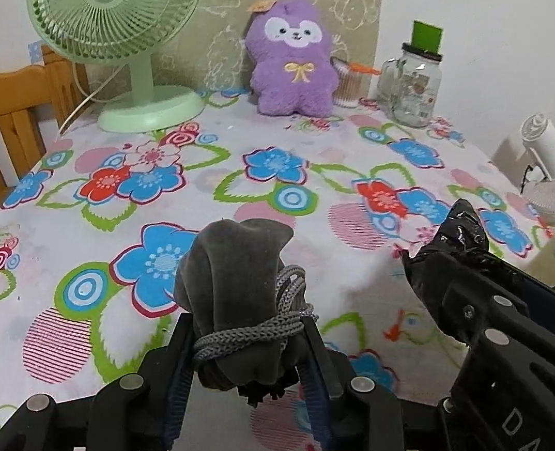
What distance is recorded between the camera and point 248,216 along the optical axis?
0.925ft

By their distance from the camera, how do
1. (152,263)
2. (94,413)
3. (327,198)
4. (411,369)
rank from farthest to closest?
(327,198) > (152,263) > (411,369) > (94,413)

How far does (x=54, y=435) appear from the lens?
0.159 ft

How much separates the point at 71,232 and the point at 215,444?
220 mm

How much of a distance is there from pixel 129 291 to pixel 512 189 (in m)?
0.525

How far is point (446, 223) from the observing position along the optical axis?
0.152 metres

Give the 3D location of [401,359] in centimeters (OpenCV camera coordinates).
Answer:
(8.5, 8.8, 18.8)

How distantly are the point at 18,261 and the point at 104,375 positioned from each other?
14.8 cm

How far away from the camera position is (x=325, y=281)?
23.5 cm

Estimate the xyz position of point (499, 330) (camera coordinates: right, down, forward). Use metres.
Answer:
(0.062, 0.027, 0.068)

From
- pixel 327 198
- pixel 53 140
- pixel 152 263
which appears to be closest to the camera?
pixel 152 263

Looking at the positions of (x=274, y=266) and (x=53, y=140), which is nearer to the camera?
(x=274, y=266)

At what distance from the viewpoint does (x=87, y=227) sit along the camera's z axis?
254 millimetres

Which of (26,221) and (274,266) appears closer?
(274,266)

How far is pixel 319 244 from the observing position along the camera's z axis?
26.5 cm

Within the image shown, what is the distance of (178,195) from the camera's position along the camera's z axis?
29.9 cm

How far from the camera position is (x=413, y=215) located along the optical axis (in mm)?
309

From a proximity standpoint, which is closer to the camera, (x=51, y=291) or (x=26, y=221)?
(x=51, y=291)

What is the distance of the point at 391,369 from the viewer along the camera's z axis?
0.602 feet

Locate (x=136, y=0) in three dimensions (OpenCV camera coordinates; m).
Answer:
(-0.146, -0.253, 0.261)

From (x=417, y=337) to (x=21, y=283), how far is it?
31.3 cm

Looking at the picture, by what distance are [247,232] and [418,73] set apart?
1.638 feet

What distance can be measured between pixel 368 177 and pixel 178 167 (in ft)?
0.708
